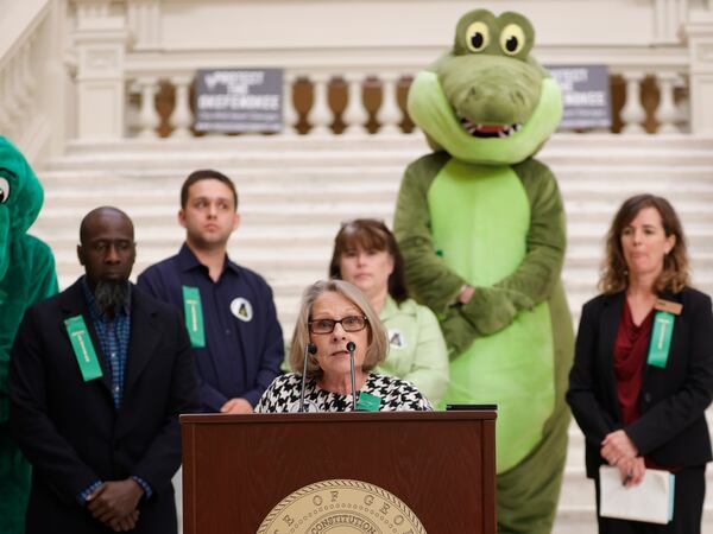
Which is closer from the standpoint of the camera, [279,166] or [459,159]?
[459,159]

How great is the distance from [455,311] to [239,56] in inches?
208

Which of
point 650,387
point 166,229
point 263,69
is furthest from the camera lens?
point 263,69

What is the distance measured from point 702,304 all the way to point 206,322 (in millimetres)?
1544

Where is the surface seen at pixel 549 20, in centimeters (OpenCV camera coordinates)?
(139, -177, 973)

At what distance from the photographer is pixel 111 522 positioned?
3645 millimetres

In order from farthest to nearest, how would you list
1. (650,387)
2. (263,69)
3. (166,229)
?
(263,69)
(166,229)
(650,387)

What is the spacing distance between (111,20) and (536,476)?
5729 mm

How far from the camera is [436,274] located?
4379mm

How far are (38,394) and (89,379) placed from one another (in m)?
0.15

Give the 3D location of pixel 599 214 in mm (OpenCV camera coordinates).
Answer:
(1289, -280, 7184)

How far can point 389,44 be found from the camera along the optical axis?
9.45 meters

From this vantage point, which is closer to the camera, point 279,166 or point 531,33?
point 531,33

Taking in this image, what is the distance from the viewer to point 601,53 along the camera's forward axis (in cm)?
918

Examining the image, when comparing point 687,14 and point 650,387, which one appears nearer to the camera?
point 650,387

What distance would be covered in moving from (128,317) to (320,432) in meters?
1.50

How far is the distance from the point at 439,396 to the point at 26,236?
136 centimetres

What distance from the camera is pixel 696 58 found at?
888cm

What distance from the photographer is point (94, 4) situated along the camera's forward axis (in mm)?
9500

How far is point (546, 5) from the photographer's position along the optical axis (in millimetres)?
9750

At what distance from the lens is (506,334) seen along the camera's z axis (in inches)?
173

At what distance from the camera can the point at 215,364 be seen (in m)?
4.27

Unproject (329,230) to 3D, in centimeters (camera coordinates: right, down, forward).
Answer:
(-14, -19, 719)
